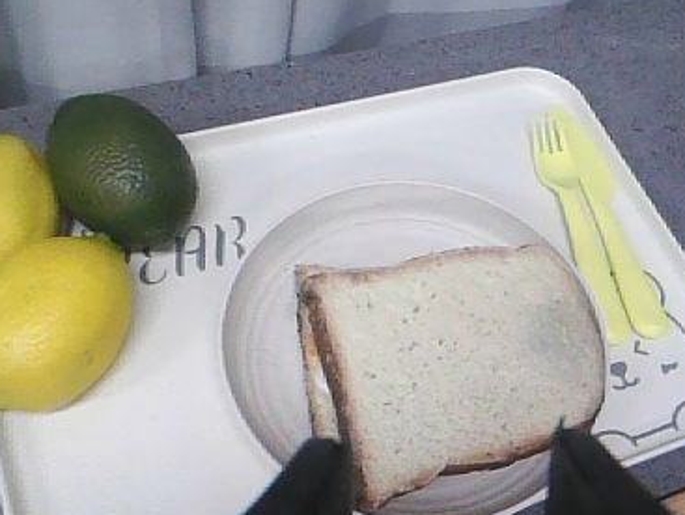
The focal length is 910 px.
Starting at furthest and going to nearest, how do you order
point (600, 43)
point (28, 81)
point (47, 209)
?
point (600, 43) > point (28, 81) > point (47, 209)

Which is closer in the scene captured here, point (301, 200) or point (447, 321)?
point (447, 321)

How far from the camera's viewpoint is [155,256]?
0.498 metres

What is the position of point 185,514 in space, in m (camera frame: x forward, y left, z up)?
(0.424, 0.070, -0.116)

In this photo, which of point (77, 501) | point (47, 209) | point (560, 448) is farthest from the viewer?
point (47, 209)

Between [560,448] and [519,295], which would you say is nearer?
[560,448]

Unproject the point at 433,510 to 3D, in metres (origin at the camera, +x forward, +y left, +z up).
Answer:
(0.424, -0.043, -0.118)

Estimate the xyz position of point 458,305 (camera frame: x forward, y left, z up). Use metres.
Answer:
(0.433, -0.055, -0.023)

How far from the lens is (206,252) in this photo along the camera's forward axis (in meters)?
0.502

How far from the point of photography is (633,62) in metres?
0.619

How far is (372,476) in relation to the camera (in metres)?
0.396

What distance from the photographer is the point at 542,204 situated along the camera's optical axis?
0.540 meters

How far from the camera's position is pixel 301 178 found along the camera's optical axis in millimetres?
534

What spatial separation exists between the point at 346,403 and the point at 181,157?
155 mm

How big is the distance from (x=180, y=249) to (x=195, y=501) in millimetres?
139

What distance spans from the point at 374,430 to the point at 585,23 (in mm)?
368

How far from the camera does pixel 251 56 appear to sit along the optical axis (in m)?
0.591

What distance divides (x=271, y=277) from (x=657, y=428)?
0.718ft

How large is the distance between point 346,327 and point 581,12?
13.60 inches

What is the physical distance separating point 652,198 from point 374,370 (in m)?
0.245

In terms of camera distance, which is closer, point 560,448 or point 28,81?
point 560,448

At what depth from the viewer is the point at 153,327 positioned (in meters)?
0.475

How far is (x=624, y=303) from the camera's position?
49.9 centimetres
